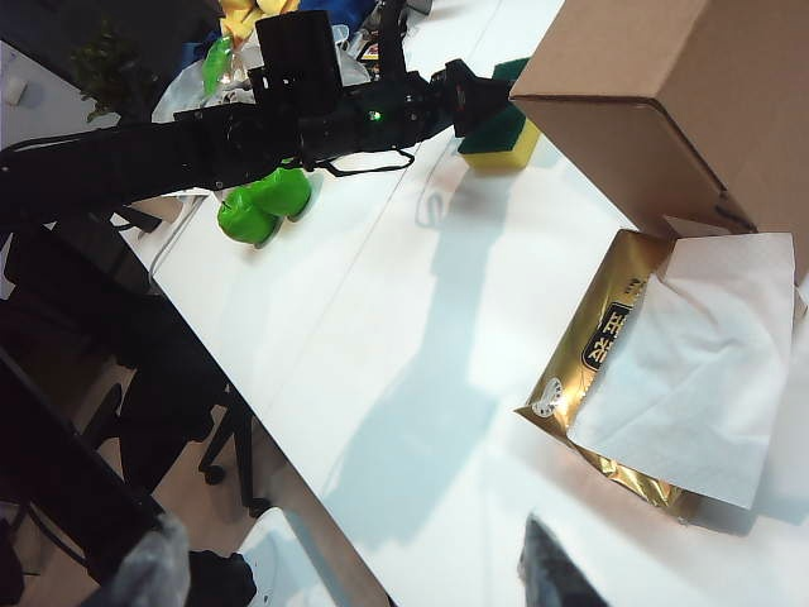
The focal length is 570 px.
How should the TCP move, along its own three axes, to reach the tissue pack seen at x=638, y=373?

right: 12.4 centimeters / down: 10.8 centimeters / forward: 17.8 centimeters

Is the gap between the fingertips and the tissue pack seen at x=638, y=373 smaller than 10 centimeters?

no

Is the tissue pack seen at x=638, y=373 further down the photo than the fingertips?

no

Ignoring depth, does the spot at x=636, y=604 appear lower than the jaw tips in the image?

yes

